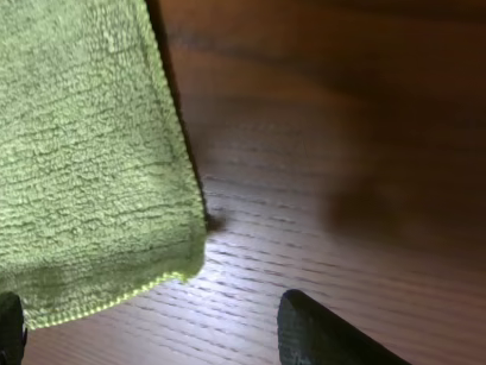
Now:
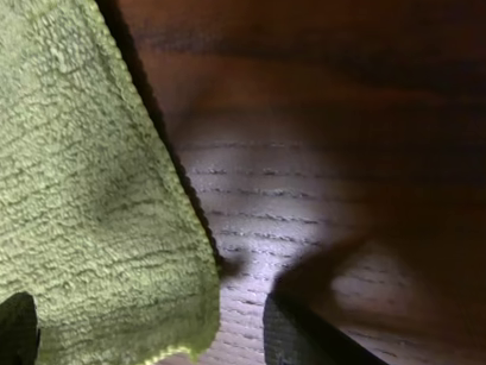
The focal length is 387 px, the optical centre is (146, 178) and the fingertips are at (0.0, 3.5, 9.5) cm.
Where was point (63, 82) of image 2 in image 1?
[109, 59]
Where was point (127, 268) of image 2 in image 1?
[131, 218]
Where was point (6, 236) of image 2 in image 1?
[31, 181]
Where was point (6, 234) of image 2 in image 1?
[31, 180]
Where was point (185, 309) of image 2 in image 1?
[176, 252]
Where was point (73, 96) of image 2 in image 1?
[114, 72]
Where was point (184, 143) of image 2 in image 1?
[193, 120]
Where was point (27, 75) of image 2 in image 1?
[81, 50]
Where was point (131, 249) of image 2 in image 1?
[136, 202]
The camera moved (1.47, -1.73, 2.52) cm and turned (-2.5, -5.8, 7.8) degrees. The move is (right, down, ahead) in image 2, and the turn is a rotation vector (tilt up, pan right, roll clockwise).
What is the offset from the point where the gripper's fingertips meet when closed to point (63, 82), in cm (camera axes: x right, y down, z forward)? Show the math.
In image 1: (109, 59)
Lens distortion: small
Without the rotation = (109, 59) rotated by (2.5, 5.8, -7.8) degrees = (131, 45)
Shift in x = 131 - 63 = 68 px
Pixels from centre = 131 - 146 = -15 px
Depth = (focal length * move right - pixels from centre * move ahead) / shift = (387 * 1.47 - (-15) * 2.52) / 68 = (568.89 - (-37.8)) / 68 = 606.69 / 68 = 8.9 cm
Right of the camera = (x - centre x) * depth / focal length = (63 - 146) * 8.9 / 387 = -1.9 cm
Down from the camera = (y - centre y) * depth / focal length = (82 - 178) * 8.9 / 387 = -2.2 cm
Offset = (right, down, depth) - fingertips = (-1.9, -2.2, 8.9) - (0.0, 3.5, 9.5) = (-1.9, -5.7, -0.6) cm
Is that point where the fingertips would close? no
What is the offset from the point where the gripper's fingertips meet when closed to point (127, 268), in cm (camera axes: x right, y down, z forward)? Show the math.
In image 1: (131, 218)
Lens distortion: small
Without the rotation = (131, 218) rotated by (2.5, 5.8, -7.8) degrees = (175, 200)
Shift in y = 200 - 268 = -68 px
Pixels from centre = 200 - 178 = 22 px
Depth = (focal length * move down - pixels from centre * move ahead) / shift = (387 * (-1.73) - 22 * 2.52) / (-68) = (-669.51 - 55.44) / (-68) = -724.95 / (-68) = 10.7 cm
Right of the camera = (x - centre x) * depth / focal length = (127 - 146) * 10.7 / 387 = -0.5 cm
Down from the camera = (y - centre y) * depth / focal length = (268 - 178) * 10.7 / 387 = 2.5 cm
Offset = (right, down, depth) - fingertips = (-0.5, 2.5, 10.7) - (0.0, 3.5, 9.5) = (-0.5, -1.0, 1.2) cm
Is that point where the fingertips would close? no
